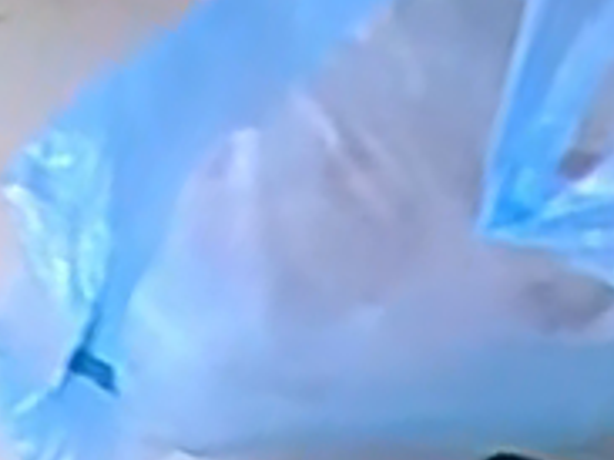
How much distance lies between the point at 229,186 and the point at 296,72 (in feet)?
0.18

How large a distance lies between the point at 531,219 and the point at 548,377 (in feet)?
0.20

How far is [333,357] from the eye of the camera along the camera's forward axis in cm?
81.9

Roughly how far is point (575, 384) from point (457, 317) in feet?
0.24

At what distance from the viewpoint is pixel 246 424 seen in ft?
2.59

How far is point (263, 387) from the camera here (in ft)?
2.64

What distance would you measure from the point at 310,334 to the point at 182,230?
0.218ft

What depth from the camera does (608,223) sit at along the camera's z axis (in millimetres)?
719

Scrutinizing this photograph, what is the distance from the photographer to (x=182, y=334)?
31.62 inches

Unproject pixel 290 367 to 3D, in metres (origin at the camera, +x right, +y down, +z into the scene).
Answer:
(-0.007, 0.055, 0.815)

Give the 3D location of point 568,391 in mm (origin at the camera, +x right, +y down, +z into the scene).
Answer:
(97, 60, 770)

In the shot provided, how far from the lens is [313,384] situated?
2.667 ft

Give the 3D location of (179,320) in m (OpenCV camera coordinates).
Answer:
(-0.050, 0.036, 0.805)

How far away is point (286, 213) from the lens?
851 mm

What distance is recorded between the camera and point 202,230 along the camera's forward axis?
0.83 metres

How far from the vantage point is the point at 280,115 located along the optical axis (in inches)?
33.95
